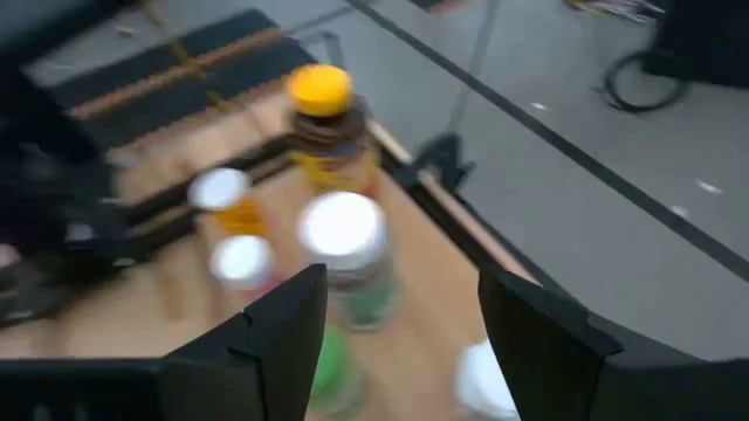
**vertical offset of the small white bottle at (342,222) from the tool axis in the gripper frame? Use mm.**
You'd move 34 mm down.

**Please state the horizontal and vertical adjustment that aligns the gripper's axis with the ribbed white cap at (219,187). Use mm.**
You'd move 147 mm left and 42 mm down.

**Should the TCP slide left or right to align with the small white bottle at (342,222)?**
The small white bottle at (342,222)? left.

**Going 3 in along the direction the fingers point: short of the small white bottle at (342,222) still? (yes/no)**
Yes

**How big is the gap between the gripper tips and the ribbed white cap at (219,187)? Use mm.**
276 mm in a straight line.

